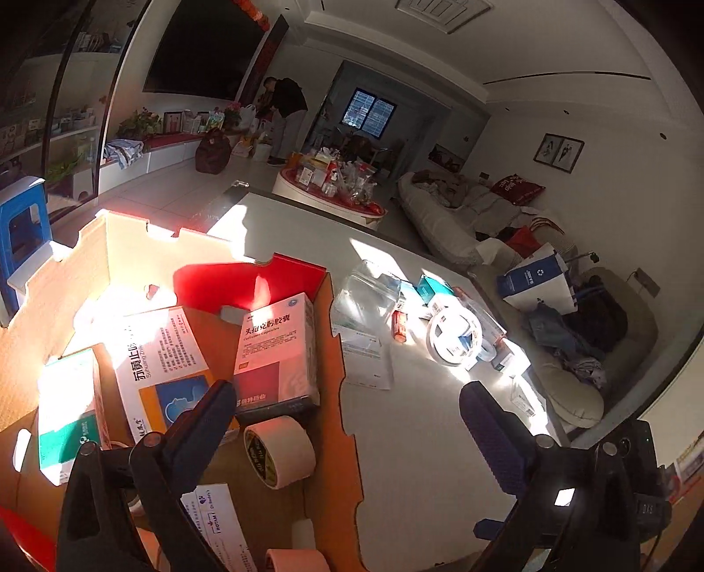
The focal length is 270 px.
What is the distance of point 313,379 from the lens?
0.600 ft

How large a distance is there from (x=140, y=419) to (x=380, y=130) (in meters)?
6.10

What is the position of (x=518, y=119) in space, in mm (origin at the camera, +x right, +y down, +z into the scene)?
(2352, -2537, 2499)

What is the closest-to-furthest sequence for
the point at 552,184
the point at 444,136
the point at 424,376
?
the point at 424,376
the point at 552,184
the point at 444,136

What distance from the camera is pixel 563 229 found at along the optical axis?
5.697 ft

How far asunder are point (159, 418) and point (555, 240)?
238.2 cm

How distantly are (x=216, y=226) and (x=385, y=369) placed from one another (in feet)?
1.12

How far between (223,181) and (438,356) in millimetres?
2363

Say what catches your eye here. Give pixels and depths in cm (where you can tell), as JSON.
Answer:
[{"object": "paper leaflet", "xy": [367, 362], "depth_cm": 30.4}, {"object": "white table", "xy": [422, 440], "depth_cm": 25.4}, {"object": "green-and-white medicine box", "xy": [66, 414]}, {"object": "orange-and-blue medicine box", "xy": [162, 365]}, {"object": "sofa", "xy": [484, 229]}, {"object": "clear plastic container", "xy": [367, 292]}]

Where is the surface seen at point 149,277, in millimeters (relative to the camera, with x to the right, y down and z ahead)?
(-198, -25, 215)

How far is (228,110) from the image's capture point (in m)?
2.49

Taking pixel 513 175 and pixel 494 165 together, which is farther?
pixel 494 165

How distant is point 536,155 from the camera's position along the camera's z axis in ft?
7.08

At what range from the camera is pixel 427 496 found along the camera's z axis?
0.20 m

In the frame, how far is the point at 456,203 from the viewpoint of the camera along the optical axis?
298.2cm

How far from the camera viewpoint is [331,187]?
146.5 cm

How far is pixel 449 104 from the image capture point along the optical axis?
11.921 feet

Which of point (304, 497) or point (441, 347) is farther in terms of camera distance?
point (441, 347)
